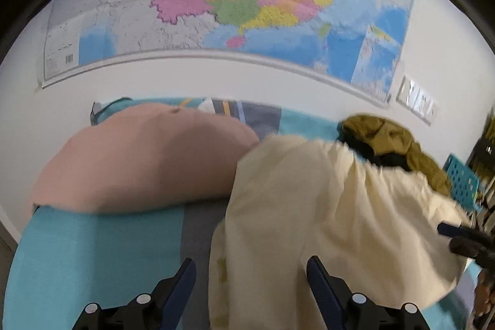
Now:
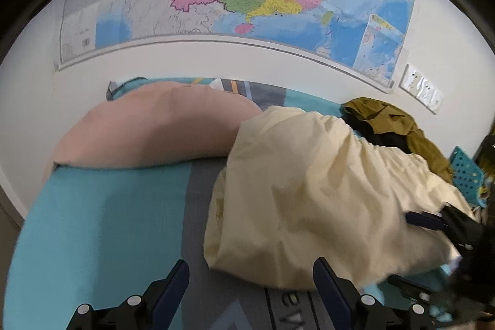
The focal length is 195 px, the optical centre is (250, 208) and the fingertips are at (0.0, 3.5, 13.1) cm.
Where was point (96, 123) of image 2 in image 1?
[79, 152]
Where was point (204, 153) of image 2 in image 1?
[197, 194]
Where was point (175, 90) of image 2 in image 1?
[164, 116]
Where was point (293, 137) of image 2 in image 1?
[298, 173]
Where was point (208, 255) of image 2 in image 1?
[215, 327]
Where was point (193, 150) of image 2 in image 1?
[185, 191]
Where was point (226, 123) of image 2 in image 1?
[220, 154]
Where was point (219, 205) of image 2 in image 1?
[221, 267]
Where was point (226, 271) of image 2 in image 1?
out of view
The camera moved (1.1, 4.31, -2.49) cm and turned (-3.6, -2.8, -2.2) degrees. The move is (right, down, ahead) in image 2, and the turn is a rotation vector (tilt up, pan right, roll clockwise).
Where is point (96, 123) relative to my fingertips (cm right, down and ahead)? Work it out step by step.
Same point in image 1: (79, 152)
Lens distortion: too large to triangulate
Depth by eye ≈ 18.4 cm
Right of the camera ≈ -21.1 cm
Down from the camera ≈ -11.7 cm
Offset = (right, down, depth) − fingertips = (-21.1, -11.7, 18.4) − (0.0, 3.5, 13.1) = (-21.1, -15.2, 5.3) cm
Is that point where the fingertips would close? no
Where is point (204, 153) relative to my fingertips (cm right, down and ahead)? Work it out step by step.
Same point in image 1: (197, 194)
Lens distortion: too large to triangulate
Depth by eye ≈ 23.8 cm
Right of the camera ≈ -6.0 cm
Down from the camera ≈ -7.1 cm
Offset = (right, down, depth) − fingertips = (-6.0, -7.1, 23.8) − (0.0, 3.5, 13.1) = (-6.0, -10.6, 10.7) cm
Is that point where the fingertips would close? no
